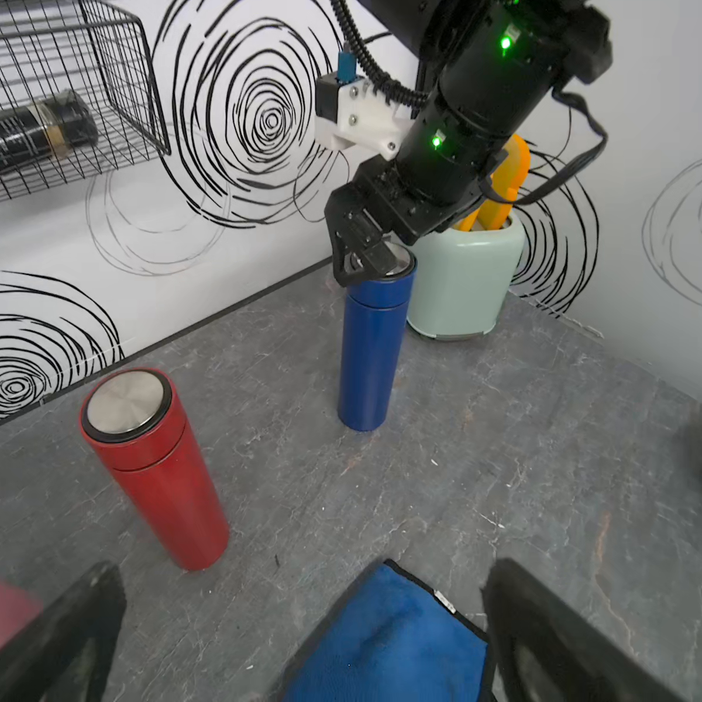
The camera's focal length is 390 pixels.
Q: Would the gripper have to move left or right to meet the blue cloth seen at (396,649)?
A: right
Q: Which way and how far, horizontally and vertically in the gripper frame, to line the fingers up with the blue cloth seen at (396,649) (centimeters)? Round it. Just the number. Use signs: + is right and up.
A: 8, -26
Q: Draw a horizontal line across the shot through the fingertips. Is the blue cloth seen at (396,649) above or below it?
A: below
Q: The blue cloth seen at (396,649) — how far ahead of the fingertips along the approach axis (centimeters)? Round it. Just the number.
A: 12
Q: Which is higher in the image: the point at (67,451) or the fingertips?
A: the point at (67,451)
